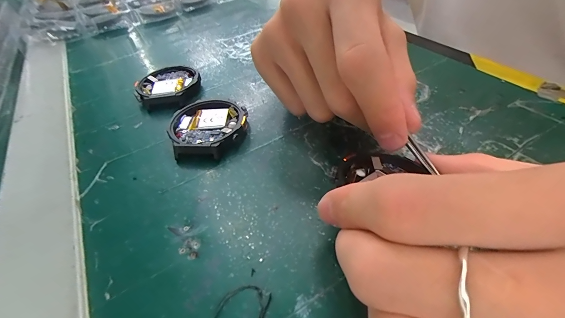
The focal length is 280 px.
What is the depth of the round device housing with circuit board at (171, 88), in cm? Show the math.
Edge pixels: (134, 92), (200, 83)
Actual size: about 5.3 cm
Size in pixels = sqrt((200 - 134)^2 + (92 - 83)^2) = 67 px
Depth = focal length * actual size / size in pixels = 280 * 5.3 / 67 = 22.1 cm
